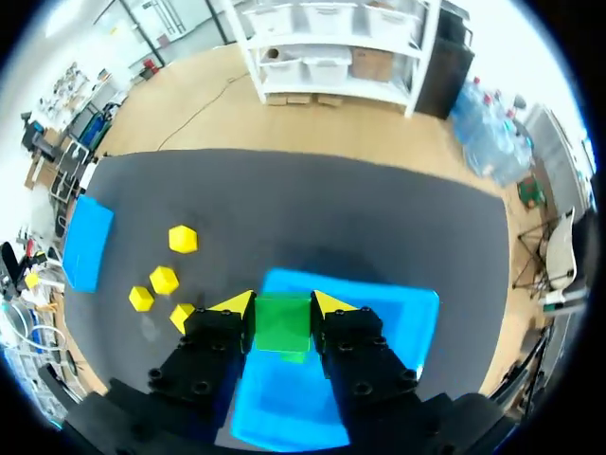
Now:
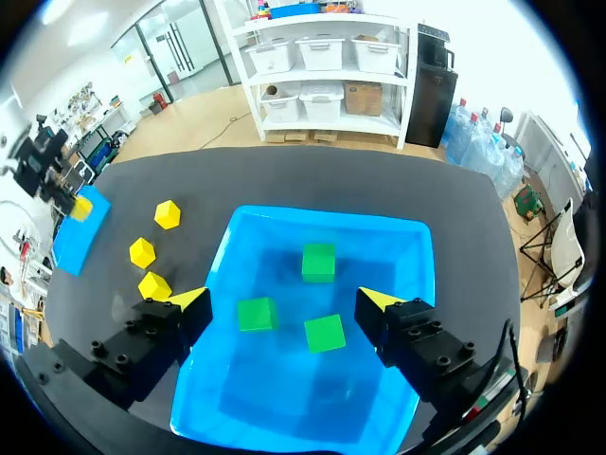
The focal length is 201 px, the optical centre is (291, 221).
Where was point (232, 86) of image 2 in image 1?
[227, 45]
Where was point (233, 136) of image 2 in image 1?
[231, 98]
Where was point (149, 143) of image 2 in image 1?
[142, 112]
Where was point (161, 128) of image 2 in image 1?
[154, 94]
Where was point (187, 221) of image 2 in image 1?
[203, 243]
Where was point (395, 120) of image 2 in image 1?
[404, 88]
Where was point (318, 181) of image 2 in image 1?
[340, 207]
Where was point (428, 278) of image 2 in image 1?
[426, 337]
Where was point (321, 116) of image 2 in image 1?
[326, 79]
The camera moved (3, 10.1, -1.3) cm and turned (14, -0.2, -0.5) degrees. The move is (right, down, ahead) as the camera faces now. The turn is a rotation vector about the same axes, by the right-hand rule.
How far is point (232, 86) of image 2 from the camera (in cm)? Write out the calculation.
Match in image 1: (227, 45)
Lens distortion: too large to triangulate
Estimated depth ≈ 267.5 cm
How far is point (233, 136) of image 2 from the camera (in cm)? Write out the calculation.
Match in image 1: (231, 98)
Lens distortion: too large to triangulate
Estimated depth ≈ 171.3 cm
